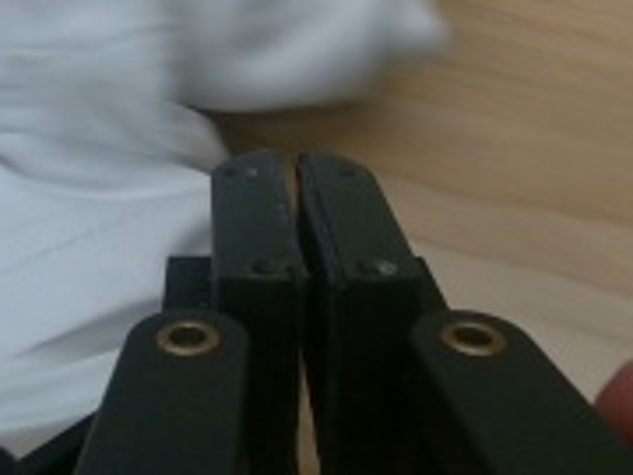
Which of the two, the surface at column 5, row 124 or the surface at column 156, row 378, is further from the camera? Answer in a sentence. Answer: That would be the surface at column 5, row 124.
